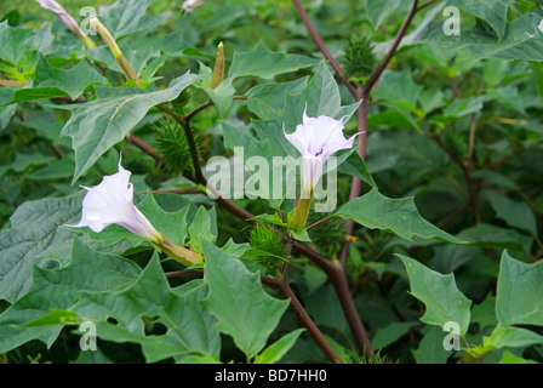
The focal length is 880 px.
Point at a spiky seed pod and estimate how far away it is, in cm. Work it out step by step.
Pixel: (172, 146)
Edge pixels: (161, 119), (182, 171)
Size in the image = sqrt((182 - 161)^2 + (171 - 119)^2) = 56 px
Actual size: about 4.3 cm
Distance = focal length * actual size / size in the image = 880 * 4.3 / 56 = 67.6 cm
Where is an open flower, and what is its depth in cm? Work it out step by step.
Pixel: (126, 215)
Edge pixels: (85, 188), (199, 262)
Size in the image = sqrt((199 - 85)^2 + (262 - 188)^2) = 136 px
Actual size: about 8.0 cm
Distance = focal length * actual size / size in the image = 880 * 8.0 / 136 = 51.8 cm
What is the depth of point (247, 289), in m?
0.48
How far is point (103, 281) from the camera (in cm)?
52.6
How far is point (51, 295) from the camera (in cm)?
51.5
